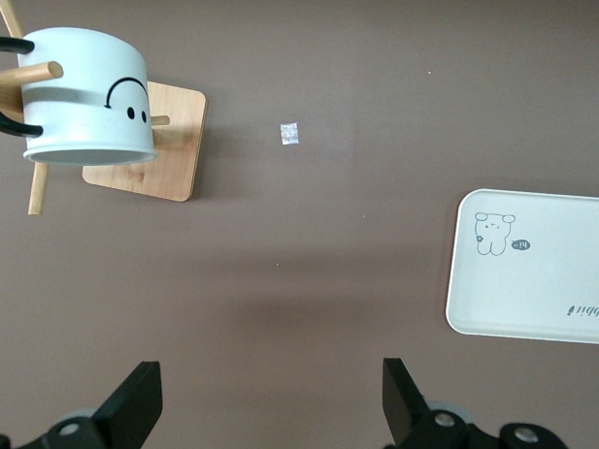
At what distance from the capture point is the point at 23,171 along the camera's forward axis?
0.56m

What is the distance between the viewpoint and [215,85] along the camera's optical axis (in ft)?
1.78

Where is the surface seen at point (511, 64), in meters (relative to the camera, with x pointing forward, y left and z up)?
(0.535, -0.303, 0.229)

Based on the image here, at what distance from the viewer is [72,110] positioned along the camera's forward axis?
263mm

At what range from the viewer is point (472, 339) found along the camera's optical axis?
57.7 centimetres

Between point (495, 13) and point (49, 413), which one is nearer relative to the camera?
point (495, 13)

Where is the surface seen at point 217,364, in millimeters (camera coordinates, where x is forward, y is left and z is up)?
(587, 128, -219)

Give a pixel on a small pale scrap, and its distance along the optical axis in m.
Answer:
(289, 133), 0.550 m

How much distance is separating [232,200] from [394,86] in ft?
0.94

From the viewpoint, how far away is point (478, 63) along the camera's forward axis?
536 millimetres

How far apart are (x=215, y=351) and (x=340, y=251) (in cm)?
25.0

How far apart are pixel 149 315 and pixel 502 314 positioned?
54.3 cm

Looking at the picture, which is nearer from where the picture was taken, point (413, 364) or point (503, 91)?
point (503, 91)

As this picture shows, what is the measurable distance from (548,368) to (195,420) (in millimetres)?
561

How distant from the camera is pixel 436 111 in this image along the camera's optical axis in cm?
54.4

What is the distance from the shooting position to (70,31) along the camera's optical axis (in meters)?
0.27

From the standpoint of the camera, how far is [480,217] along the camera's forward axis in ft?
1.82

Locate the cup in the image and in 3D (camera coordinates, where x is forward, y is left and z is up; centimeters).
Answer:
(84,95), at (26.6, 15.3, 9.2)
